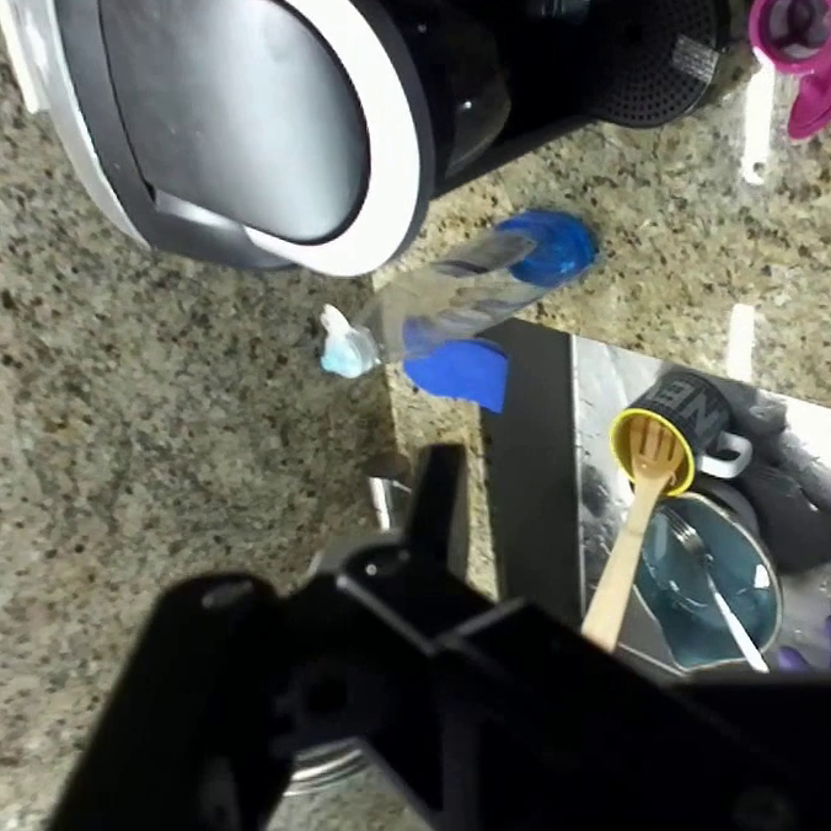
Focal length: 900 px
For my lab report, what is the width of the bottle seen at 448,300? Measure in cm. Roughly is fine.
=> 6 cm
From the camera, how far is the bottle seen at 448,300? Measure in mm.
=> 640 mm
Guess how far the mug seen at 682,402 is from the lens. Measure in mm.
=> 866 mm
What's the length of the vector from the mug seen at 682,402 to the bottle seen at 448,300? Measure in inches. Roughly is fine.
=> 12 in
